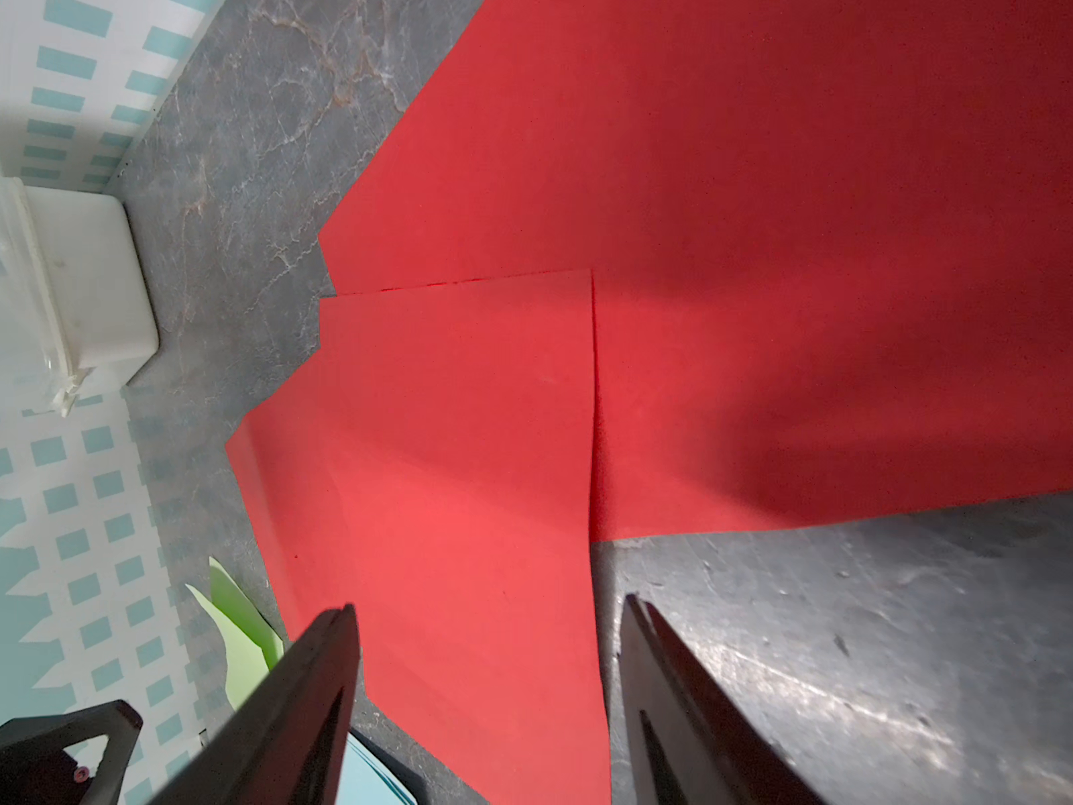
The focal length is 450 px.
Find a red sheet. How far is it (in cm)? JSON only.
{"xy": [412, 459], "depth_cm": 19.4}
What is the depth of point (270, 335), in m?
0.266
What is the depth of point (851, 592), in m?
0.098
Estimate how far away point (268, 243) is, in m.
0.246
